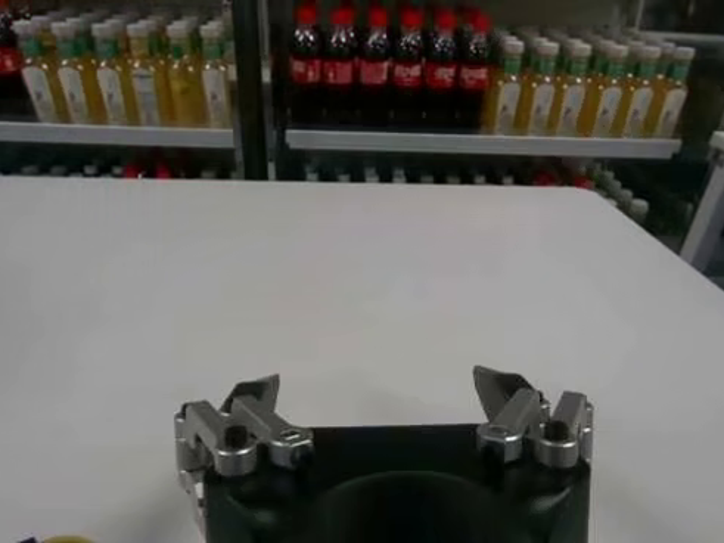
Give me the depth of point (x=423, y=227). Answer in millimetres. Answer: 511 millimetres
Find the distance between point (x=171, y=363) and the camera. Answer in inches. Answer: 12.7 inches
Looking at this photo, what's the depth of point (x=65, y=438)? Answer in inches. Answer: 10.5 inches
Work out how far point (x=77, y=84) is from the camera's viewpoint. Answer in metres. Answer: 1.010 metres
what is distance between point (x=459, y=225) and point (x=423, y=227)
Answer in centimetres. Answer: 4.1 centimetres
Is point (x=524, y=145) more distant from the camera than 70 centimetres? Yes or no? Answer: yes
